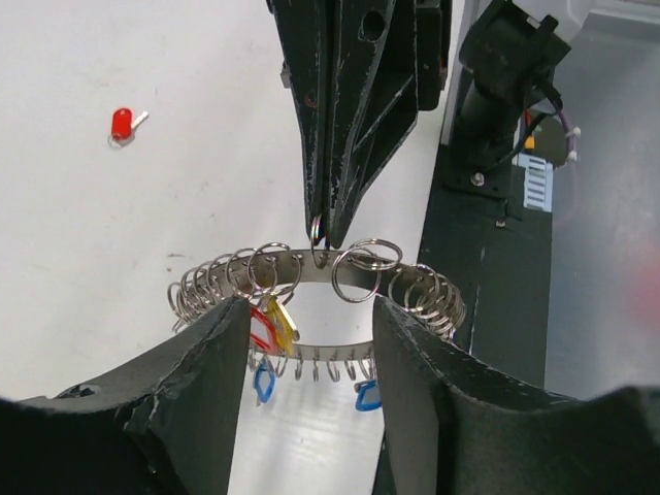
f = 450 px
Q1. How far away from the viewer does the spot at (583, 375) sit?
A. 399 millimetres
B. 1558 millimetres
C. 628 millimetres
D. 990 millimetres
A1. A. 399 millimetres

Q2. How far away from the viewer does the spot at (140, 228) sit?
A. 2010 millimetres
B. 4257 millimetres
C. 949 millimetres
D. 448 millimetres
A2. D. 448 millimetres

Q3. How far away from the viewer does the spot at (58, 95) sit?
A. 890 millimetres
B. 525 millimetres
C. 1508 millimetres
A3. B. 525 millimetres

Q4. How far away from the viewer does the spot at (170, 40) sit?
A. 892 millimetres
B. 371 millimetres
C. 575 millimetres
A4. C. 575 millimetres

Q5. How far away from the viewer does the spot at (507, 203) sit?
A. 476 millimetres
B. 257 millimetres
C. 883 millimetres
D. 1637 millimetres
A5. A. 476 millimetres

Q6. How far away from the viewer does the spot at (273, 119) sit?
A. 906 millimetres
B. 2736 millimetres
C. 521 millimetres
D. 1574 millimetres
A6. C. 521 millimetres

